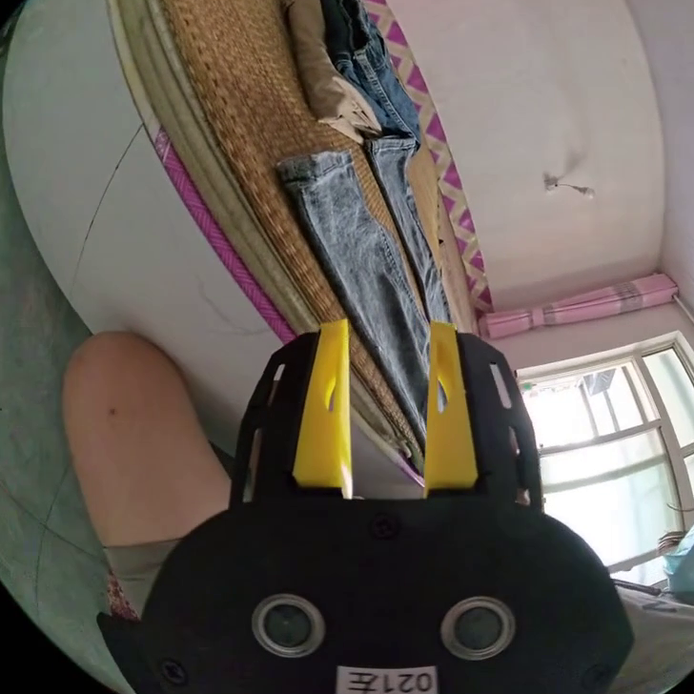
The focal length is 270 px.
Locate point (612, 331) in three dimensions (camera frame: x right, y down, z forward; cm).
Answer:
(290.3, -9.5, 199.9)

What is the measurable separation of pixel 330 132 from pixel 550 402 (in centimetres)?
293.5

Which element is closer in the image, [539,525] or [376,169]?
[539,525]

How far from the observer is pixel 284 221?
9.43 inches

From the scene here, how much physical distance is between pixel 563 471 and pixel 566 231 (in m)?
2.400

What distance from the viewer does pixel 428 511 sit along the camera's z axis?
0.051 metres

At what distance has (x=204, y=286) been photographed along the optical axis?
263mm

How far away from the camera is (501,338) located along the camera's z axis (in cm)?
275.5

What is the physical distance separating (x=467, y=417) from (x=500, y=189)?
2.727 metres

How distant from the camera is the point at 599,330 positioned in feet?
6.919

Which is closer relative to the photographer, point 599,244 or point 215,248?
point 215,248

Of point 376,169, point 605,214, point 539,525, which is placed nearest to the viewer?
point 539,525

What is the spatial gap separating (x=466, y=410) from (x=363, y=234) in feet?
1.182

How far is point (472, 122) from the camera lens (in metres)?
1.561

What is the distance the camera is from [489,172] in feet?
6.021

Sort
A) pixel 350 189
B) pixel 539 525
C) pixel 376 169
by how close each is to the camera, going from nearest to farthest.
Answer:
1. pixel 539 525
2. pixel 350 189
3. pixel 376 169

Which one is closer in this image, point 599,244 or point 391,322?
point 391,322

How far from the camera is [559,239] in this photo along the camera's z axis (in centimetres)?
207.3

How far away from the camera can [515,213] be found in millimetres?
2045

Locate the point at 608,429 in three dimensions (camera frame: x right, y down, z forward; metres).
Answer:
(2.378, 0.868, 1.657)

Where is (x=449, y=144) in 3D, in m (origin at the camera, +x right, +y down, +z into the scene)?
(0.828, -1.742, 1.763)

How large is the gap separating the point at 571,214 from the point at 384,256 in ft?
9.160

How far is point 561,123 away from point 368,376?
2.753 metres
